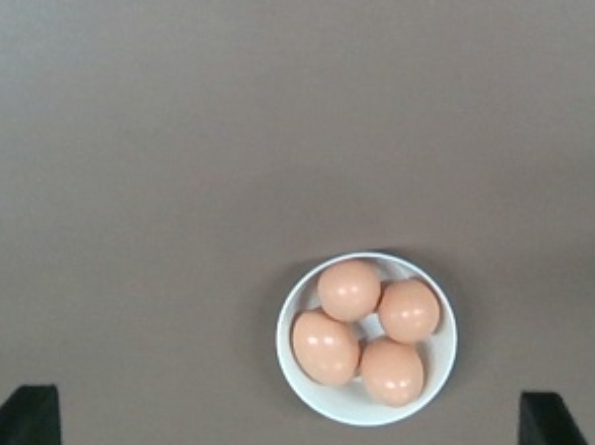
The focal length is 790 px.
camera frame: the location of the bowl @ column 345, row 403 relative to the smooth tan-orange egg @ column 349, row 286, as left/right, up/down, forward/back distances?
Left by 0.3 cm / down by 8.7 cm / forward by 2.8 cm.

Looking at this image, is the smooth tan-orange egg narrow enough for a gripper whose fingers open to 1.6 cm? Write 1 for yes and 0 for no.
0

